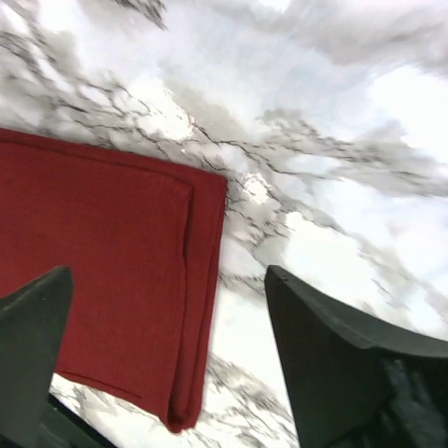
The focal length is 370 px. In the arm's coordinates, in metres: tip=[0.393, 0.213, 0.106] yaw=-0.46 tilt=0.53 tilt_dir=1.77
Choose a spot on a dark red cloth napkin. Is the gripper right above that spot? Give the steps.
Dark red cloth napkin: pixel (31, 204)
Going straight down, the gripper lands at: (220, 196)
Offset right in the image: about -0.149 m
Offset up in the image: about -0.026 m
Image right, in the arm's axes = (cos(yaw), sin(yaw)) = (cos(-0.46), sin(-0.46)) = (0.896, -0.444)
Image up, in the arm's axes = (-sin(yaw), cos(yaw)) = (0.444, 0.896)
Move = offset right * image right + offset up * image up = -0.149 * (0.896, -0.444) + (-0.026) * (0.444, 0.896) = (-0.145, 0.043) m
New position = tip + move = (0.393, 0.213) + (-0.145, 0.043) = (0.248, 0.256) m
Distance to move = sqrt((-0.145)^2 + 0.043^2) = 0.151 m
Lined up (within 0.02 m)? 0.151 >= 0.02, so no
